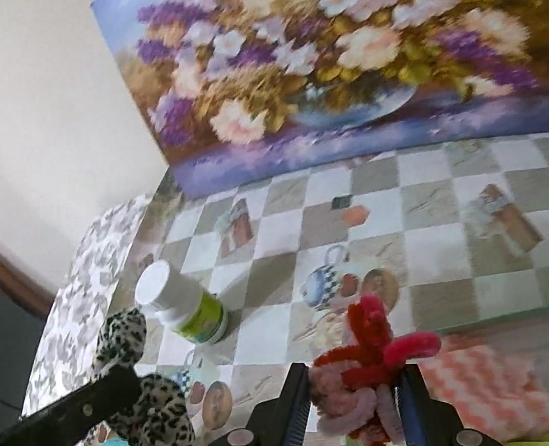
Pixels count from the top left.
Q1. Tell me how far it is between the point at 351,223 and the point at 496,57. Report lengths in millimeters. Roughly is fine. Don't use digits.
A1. Two hundred seventy-six millimetres.

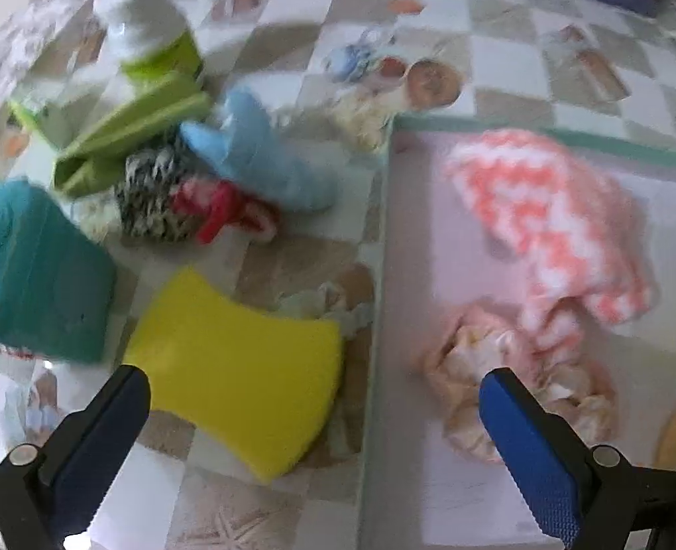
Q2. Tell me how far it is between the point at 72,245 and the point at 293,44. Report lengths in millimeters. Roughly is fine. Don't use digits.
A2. Two hundred twenty-eight millimetres.

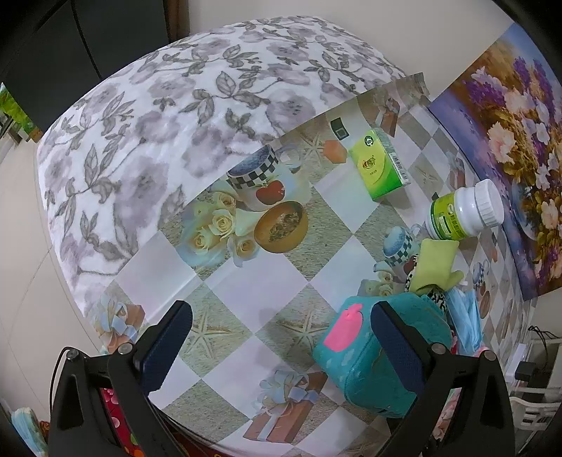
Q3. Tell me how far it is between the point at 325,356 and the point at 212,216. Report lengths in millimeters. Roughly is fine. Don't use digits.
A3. One hundred forty-six millimetres.

